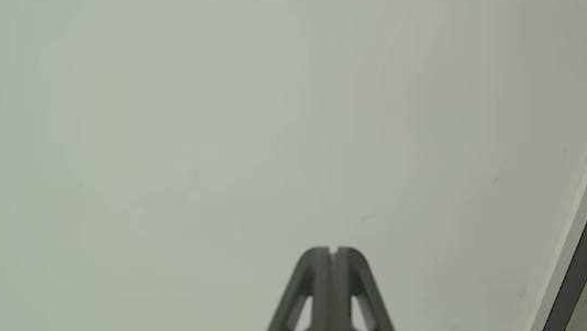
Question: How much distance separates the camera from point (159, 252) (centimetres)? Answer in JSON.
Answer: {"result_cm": 79.7}

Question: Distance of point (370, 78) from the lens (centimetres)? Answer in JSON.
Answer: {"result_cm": 68.7}

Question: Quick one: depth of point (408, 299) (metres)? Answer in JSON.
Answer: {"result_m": 0.839}

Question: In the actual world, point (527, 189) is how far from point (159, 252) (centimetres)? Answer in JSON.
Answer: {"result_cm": 54.0}

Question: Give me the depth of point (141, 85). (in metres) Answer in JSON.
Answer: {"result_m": 0.693}

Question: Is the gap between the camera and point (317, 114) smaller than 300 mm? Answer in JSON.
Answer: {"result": false}

